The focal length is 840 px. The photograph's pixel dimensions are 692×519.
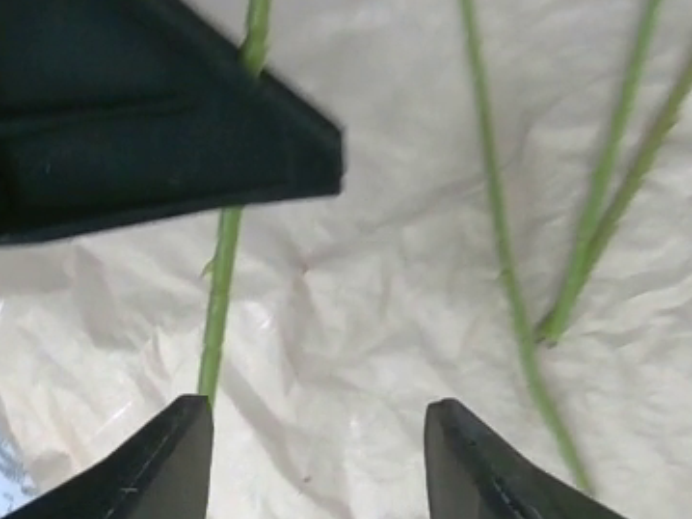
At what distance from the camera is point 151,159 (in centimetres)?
17.6

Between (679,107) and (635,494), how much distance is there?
0.141 m

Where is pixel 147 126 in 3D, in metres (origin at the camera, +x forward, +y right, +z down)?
(0.173, -0.041, -0.027)

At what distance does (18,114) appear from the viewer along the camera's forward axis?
16.4 centimetres

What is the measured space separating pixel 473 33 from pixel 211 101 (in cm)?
17.6

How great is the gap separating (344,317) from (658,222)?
4.73 inches

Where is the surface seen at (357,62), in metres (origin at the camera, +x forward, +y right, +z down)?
(0.329, 0.004, -0.076)

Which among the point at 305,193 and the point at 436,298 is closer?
the point at 305,193

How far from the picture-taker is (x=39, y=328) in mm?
321

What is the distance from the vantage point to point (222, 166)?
0.180 m

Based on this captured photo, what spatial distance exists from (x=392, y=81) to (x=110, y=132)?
17.3 cm

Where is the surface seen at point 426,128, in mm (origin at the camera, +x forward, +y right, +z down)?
(323, 30, -50)

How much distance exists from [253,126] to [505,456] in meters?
0.095

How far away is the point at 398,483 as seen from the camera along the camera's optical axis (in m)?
0.321

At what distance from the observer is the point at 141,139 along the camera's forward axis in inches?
6.87

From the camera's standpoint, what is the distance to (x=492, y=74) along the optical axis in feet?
1.053

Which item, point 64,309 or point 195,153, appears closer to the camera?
point 195,153

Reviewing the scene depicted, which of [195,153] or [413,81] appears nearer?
[195,153]

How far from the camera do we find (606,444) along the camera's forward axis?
307mm

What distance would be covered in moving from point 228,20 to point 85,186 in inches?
7.18

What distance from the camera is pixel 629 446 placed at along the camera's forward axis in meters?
0.305
